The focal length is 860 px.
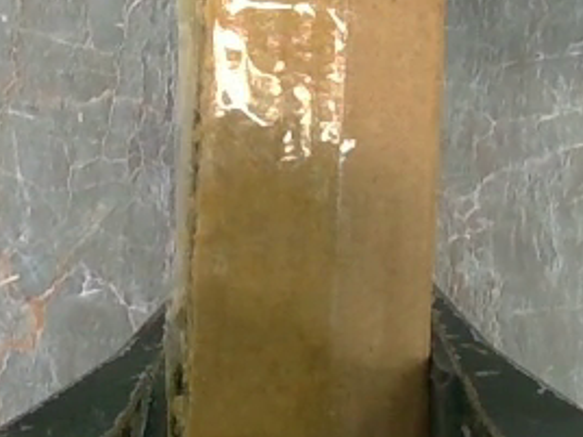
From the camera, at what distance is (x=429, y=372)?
0.360 ft

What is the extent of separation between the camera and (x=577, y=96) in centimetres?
21.6

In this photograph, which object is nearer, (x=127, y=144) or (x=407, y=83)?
(x=407, y=83)

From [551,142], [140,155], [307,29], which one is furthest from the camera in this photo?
[140,155]

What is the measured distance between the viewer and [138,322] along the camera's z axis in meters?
0.250

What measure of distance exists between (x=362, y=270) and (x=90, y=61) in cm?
17.5

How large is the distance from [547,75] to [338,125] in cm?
13.4

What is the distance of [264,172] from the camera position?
0.101 meters

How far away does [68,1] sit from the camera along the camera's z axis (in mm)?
257

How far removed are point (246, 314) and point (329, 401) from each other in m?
0.014

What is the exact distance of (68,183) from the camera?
0.842ft

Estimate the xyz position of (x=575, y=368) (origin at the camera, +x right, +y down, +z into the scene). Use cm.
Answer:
(7.3, 3.8, 21.6)

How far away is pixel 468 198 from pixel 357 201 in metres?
0.128

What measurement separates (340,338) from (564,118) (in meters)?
0.137

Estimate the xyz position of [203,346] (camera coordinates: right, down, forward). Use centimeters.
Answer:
(-1.0, 1.5, 10.1)

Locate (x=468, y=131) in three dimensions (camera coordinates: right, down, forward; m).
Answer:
(0.047, -0.023, 0.224)

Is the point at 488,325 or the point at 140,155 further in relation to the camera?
the point at 140,155

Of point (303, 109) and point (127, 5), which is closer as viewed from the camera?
point (303, 109)

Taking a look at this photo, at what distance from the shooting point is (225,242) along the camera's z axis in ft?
0.332

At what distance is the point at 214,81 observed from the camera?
10.1 centimetres

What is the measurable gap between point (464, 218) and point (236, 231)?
0.134m

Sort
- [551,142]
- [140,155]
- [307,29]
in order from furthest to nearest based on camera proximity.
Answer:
1. [140,155]
2. [551,142]
3. [307,29]

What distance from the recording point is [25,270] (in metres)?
0.261
